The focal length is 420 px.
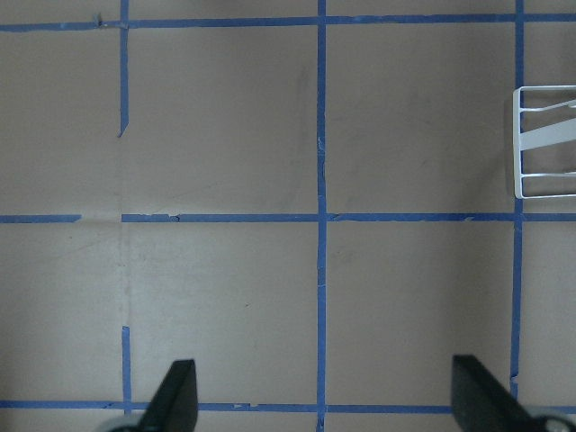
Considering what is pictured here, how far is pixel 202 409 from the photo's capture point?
0.533 m

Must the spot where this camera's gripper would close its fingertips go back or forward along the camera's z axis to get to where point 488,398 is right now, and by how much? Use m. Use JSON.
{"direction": "back", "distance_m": 0.043}

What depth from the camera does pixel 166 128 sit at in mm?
520

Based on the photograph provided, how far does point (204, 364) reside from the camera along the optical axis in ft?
1.740

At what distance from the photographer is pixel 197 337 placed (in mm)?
529

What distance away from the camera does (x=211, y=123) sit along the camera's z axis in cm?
51.8

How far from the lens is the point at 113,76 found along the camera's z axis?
1.705 feet

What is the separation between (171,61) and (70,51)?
0.128 metres

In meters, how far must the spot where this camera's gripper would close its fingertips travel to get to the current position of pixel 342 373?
0.394

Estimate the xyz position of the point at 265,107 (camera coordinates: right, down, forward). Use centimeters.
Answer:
(-2.9, -13.4, 51.5)

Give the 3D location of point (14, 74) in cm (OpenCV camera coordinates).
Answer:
(-34.6, -17.9, 52.4)

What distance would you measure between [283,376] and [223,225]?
205mm

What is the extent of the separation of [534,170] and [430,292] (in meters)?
0.194

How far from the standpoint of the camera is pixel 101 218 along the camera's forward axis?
0.528 m

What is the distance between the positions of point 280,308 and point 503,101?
371mm

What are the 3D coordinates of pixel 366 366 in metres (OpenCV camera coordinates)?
(0.096, 0.188, 0.523)

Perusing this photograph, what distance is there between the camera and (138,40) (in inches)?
20.36

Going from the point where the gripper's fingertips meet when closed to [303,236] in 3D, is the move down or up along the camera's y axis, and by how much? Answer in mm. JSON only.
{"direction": "up", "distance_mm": 33}

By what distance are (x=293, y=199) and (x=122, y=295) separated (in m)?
0.249

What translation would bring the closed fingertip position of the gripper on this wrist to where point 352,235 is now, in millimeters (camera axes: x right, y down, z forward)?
(65, -34, 357)

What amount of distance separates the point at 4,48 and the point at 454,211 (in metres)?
0.597

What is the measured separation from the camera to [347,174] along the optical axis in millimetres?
515
